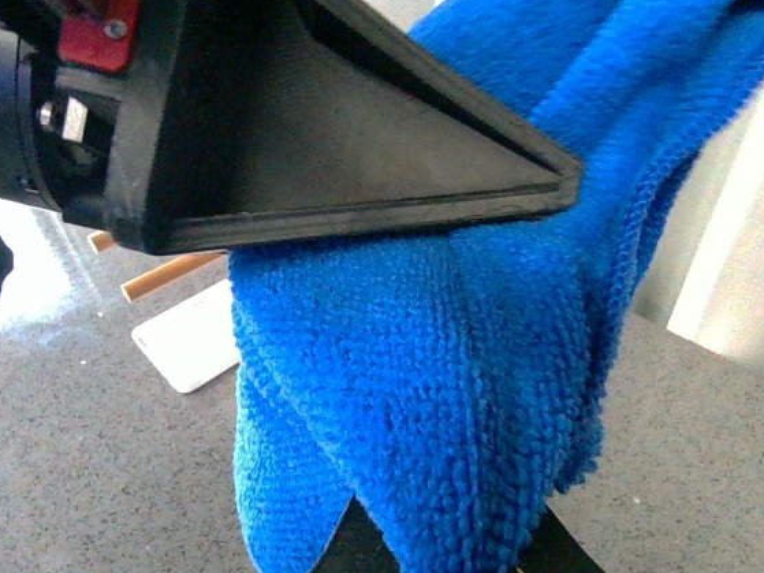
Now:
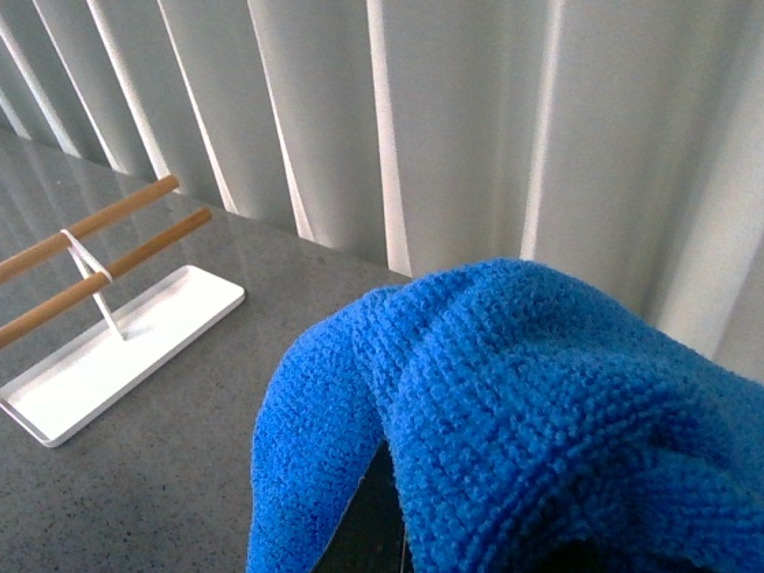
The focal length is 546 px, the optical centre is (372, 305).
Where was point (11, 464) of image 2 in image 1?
[145, 402]
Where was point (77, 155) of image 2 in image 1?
hidden
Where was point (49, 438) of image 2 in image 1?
[181, 383]
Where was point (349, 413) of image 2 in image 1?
moved
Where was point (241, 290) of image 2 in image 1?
hidden
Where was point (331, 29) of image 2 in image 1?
out of view
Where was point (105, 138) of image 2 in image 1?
hidden
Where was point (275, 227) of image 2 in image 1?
hidden
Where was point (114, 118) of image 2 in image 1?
hidden
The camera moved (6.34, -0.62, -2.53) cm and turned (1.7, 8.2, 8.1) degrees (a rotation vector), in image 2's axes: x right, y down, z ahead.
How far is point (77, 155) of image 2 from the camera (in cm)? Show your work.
Same point in image 1: hidden, so can't triangulate
Depth ≈ 105.4 cm
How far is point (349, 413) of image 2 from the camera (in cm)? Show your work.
Same point in image 1: it moved, so can't triangulate
Depth ≈ 10.5 cm
